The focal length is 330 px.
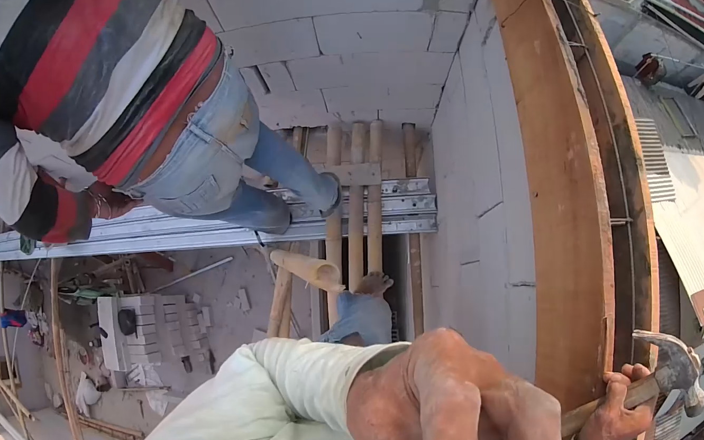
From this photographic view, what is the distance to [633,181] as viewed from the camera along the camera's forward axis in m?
0.321

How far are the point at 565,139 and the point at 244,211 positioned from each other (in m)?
1.007

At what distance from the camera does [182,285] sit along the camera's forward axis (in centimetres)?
313.3

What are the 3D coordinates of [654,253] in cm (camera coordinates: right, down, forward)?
(39.3, 4.1, 28.6)

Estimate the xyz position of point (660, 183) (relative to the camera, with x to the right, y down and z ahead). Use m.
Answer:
(4.869, -0.673, 3.404)

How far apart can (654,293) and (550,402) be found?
1.245 ft

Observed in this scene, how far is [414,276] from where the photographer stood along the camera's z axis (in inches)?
57.50

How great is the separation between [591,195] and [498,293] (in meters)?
0.416

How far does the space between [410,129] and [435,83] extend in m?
0.399

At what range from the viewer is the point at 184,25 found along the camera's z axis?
44.0 centimetres

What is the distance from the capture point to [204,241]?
158.0 centimetres

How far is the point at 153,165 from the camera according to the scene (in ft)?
1.698

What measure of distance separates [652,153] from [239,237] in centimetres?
551.8

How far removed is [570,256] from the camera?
36.3 centimetres

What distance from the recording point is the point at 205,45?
0.503 m

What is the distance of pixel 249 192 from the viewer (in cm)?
109.2

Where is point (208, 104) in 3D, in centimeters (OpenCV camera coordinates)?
(-28.3, -22.1, 55.8)

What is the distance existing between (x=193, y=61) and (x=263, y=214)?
30.29 inches
